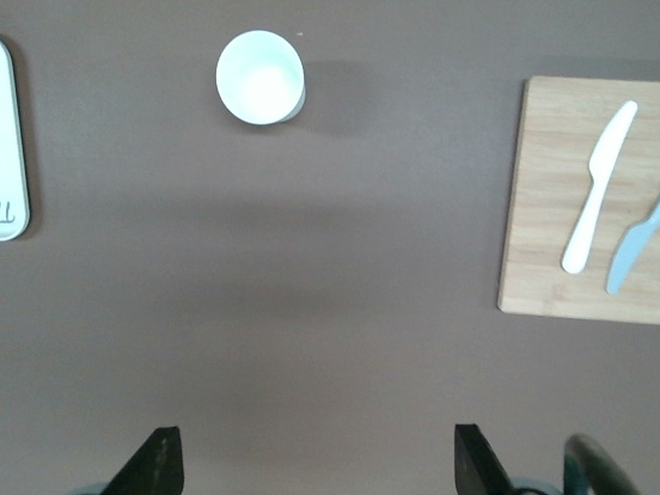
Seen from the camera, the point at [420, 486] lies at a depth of 0.536 m.
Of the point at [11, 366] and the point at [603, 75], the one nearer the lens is the point at [603, 75].
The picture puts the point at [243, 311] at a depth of 0.524 m.
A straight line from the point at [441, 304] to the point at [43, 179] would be 0.460 m long.
